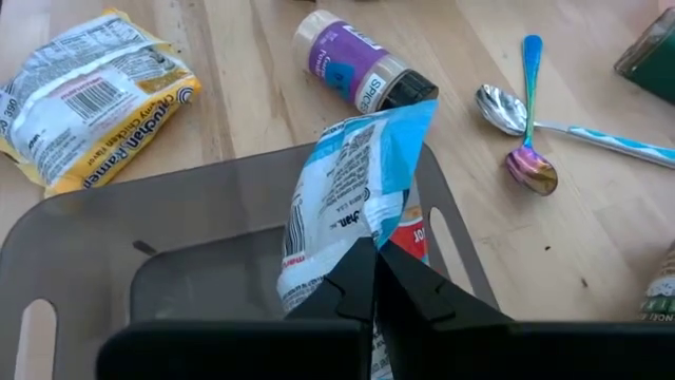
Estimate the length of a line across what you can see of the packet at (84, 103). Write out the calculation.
Actual size ≈ 13.5 cm
Opposite edges: (21, 169), (151, 35)
Size in pixels = √((151 − 21)² + (169 − 35)²) = 187 px
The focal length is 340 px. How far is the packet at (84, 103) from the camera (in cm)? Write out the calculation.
Depth = focal length × actual size / size in pixels = 340 × 13.5 / 187 = 24.5 cm
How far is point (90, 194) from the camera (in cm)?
22.6
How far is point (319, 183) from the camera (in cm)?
13.5
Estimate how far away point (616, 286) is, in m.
0.218
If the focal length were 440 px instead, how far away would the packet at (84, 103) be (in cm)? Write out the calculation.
Depth = focal length × actual size / size in pixels = 440 × 13.5 / 187 = 31.8 cm
